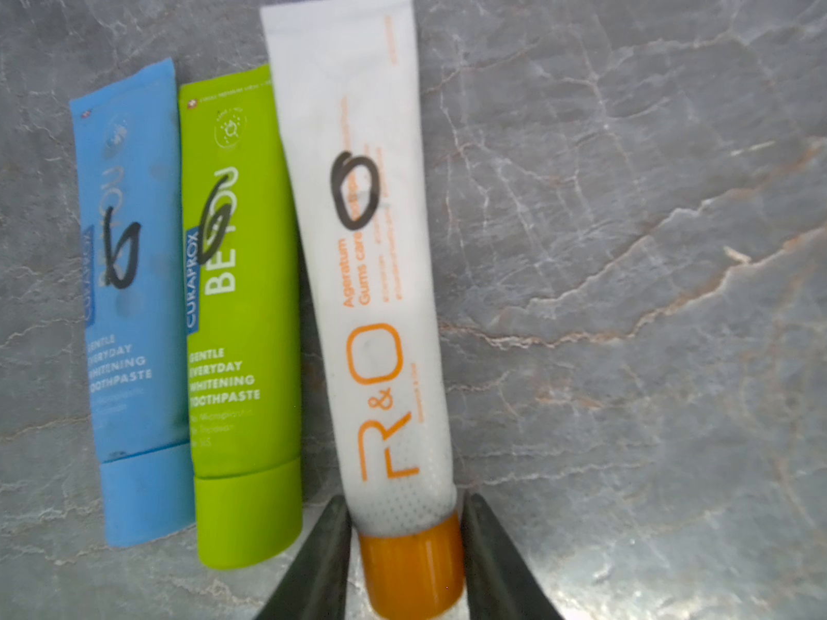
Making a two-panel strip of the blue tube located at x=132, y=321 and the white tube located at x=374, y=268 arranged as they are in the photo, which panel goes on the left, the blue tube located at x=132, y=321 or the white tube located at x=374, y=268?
the blue tube
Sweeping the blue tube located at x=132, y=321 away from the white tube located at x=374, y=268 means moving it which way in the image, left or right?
left
